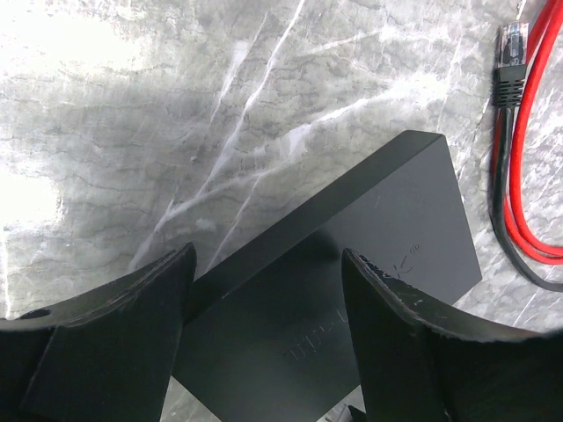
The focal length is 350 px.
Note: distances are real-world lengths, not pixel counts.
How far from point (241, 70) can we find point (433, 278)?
0.140 meters

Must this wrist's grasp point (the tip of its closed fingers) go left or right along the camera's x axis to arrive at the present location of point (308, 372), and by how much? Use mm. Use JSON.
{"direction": "right", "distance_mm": 20}

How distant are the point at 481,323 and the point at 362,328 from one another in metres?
0.043

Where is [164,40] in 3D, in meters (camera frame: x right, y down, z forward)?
(-0.043, -0.064, 0.125)

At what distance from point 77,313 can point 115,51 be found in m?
0.092

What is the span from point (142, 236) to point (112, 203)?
18 mm

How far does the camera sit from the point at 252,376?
155 mm

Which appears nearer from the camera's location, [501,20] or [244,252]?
[244,252]

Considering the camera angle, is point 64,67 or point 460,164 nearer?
point 64,67

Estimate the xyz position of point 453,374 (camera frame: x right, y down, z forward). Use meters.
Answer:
(0.028, 0.026, 0.055)

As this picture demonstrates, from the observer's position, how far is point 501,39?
18.5 centimetres

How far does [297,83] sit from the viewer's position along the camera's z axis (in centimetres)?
15.0

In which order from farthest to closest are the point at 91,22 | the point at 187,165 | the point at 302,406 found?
the point at 302,406, the point at 187,165, the point at 91,22

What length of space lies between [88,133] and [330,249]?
0.106 meters

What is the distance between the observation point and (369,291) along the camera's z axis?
102mm

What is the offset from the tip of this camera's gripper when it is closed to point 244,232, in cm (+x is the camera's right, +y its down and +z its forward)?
(-1.0, -0.9, 1.1)

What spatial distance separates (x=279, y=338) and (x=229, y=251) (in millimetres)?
45

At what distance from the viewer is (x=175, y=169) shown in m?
0.140

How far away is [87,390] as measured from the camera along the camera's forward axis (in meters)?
0.070

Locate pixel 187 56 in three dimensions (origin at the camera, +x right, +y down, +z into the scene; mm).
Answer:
(-35, -59, 130)

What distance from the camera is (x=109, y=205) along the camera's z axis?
0.134 meters

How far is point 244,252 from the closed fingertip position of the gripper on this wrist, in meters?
0.013

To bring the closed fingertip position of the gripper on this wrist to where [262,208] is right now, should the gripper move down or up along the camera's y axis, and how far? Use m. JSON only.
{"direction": "up", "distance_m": 0.020}

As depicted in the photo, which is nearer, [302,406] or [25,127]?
[25,127]

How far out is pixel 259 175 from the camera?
155mm

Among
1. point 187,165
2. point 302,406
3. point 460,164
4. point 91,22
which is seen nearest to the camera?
point 91,22

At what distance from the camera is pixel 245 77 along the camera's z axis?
140 millimetres
